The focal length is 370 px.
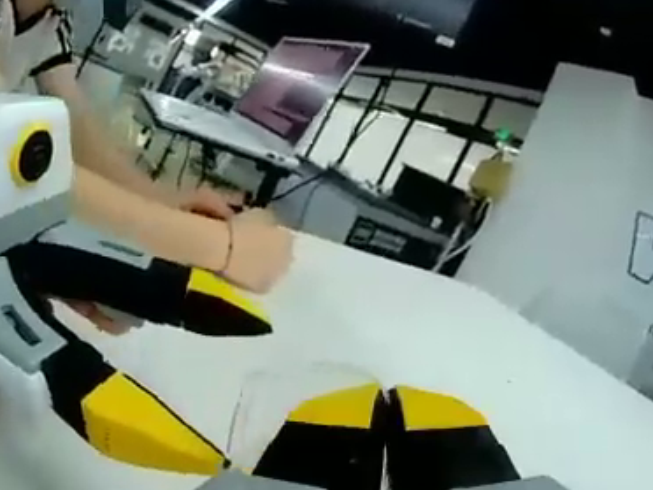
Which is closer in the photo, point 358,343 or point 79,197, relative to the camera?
point 79,197

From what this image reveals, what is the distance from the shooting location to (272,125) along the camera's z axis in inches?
26.78

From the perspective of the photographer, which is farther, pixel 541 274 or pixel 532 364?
pixel 541 274

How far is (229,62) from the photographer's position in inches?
178.31

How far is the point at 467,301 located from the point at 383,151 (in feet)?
13.140

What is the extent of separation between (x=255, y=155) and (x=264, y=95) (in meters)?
0.259

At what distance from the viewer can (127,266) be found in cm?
16.5

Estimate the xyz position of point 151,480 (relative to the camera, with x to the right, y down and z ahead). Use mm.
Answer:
(-92, 119, 145)

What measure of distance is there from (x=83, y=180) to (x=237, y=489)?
1.093 feet

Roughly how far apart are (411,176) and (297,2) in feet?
10.494

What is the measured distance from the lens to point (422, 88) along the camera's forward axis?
170.79 inches

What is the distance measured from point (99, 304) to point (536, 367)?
0.683 meters

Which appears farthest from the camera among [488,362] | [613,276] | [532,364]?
[613,276]

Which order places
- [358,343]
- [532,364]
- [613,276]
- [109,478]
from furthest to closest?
[613,276]
[532,364]
[358,343]
[109,478]

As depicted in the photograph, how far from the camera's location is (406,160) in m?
4.346

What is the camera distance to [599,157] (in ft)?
7.120

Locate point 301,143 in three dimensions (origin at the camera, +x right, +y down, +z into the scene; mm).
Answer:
(-45, -169, 606)

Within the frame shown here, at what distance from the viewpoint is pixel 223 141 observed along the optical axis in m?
0.540

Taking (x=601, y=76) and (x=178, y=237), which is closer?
(x=178, y=237)

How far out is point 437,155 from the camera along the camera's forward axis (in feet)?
13.180

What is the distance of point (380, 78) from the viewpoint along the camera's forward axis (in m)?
4.919

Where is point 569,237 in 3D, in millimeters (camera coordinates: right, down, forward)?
(1764, -22, 2296)

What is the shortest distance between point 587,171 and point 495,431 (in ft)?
8.858
